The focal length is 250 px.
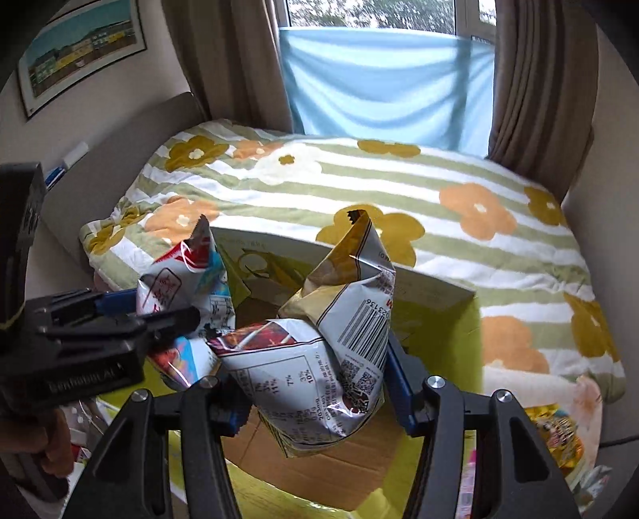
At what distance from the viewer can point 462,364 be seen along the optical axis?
0.544ft

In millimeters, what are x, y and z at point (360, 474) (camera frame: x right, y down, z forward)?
(44, 220, 197)

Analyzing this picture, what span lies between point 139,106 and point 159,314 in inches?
56.57

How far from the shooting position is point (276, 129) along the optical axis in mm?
1308

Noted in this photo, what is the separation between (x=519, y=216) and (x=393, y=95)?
87.3cm

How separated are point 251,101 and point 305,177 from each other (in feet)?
2.796

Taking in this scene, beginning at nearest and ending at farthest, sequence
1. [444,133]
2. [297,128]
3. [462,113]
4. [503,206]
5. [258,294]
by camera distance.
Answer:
[258,294] < [503,206] < [462,113] < [444,133] < [297,128]

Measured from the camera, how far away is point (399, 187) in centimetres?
76.5

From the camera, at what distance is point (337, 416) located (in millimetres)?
84

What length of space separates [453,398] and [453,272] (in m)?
0.583

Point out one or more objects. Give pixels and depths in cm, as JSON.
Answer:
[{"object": "box", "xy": [439, 291], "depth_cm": 19.6}, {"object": "blue cloth", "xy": [379, 80], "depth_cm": 95.5}, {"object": "gold-and-white snack bag", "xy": [319, 351], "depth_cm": 8.3}]

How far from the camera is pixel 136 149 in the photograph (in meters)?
0.881

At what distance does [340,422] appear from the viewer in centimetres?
8.4

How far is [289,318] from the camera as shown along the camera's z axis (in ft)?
0.315

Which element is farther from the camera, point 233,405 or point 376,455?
point 376,455

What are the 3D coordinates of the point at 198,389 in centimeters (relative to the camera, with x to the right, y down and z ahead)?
(-4.3, 4.2, 7.3)

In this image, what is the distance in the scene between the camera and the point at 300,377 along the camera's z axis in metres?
0.079

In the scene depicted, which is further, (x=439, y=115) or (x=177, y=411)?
(x=439, y=115)
